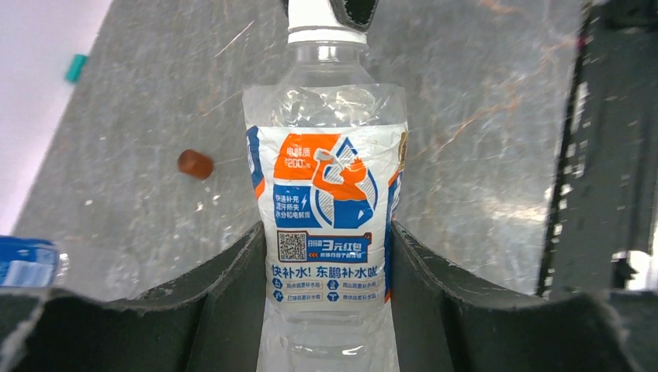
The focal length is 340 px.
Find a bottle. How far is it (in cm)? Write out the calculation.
Location: (325, 119)
Opposite edges: (254, 186), (399, 186)
Size in the image = 399 - 254 = 145 px
True size ≈ 5.2 cm
Depth = focal length * true size / size in the image = 340 * 5.2 / 145 = 12.2 cm
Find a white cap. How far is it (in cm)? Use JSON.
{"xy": [313, 26], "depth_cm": 11.7}
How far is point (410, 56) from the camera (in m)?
0.346
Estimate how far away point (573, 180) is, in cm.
26.6
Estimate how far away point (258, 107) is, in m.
0.116
